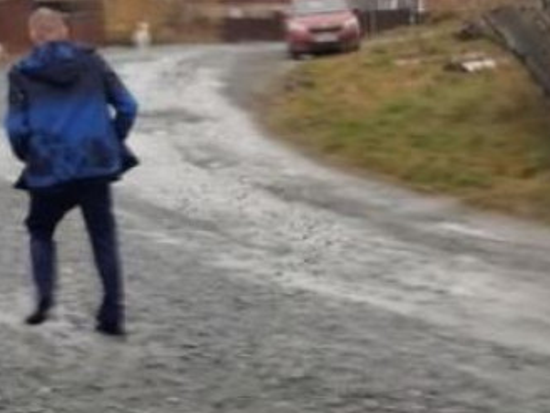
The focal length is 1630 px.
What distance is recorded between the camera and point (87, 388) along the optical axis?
6507 mm

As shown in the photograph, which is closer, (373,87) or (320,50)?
(373,87)

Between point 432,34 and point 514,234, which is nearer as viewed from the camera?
point 514,234

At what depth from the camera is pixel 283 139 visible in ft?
56.1

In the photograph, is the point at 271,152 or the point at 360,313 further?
the point at 271,152

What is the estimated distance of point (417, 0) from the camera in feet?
130

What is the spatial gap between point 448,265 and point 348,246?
922 mm

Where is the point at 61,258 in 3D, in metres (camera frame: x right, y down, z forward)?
(-1.26, 0.31, 9.62)

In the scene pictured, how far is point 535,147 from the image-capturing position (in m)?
13.8

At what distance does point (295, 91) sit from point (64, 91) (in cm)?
1569

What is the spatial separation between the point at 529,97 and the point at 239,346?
27.5 feet

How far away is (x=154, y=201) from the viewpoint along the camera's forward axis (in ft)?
40.2

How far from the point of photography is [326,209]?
11.7 meters

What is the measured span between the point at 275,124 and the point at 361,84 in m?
3.71

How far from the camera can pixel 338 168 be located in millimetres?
14349

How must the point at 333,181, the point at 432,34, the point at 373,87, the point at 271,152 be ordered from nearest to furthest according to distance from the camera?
the point at 333,181 < the point at 271,152 < the point at 373,87 < the point at 432,34

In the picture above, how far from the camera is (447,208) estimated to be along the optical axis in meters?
11.5

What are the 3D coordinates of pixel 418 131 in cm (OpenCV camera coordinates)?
(141, -74, 1597)

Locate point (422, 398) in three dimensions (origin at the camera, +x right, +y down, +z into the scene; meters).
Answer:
(0.56, 0.74, 6.24)

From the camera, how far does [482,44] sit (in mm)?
19997

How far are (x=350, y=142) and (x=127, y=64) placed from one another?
660 inches

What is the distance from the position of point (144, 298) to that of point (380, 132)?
27.2ft

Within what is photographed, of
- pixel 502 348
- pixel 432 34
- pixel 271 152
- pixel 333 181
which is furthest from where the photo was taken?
pixel 432 34
